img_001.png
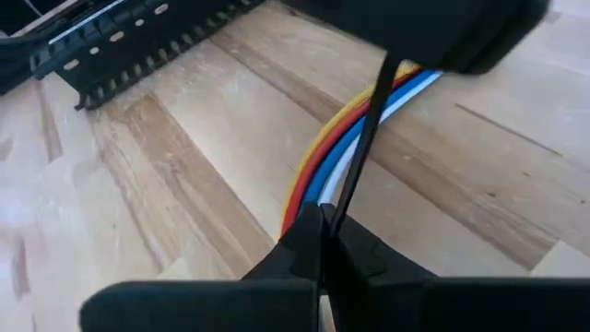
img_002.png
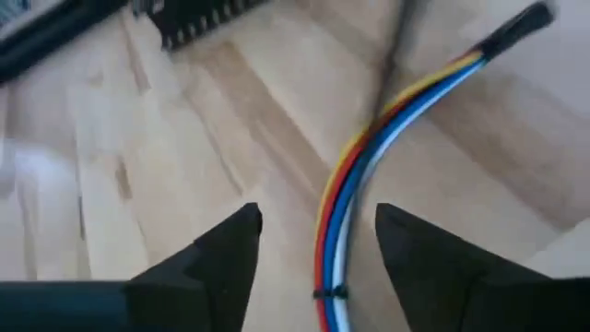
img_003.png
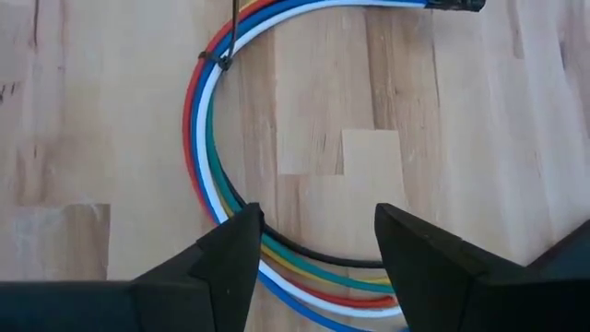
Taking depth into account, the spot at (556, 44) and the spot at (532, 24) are 3.0cm apart.
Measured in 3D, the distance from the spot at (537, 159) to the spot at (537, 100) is 5.3cm.
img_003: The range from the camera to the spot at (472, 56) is 24.2cm.
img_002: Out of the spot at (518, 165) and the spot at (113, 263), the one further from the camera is the spot at (113, 263).
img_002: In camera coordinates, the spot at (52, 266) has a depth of 22.3cm.
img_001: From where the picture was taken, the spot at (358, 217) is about 13.9cm away.
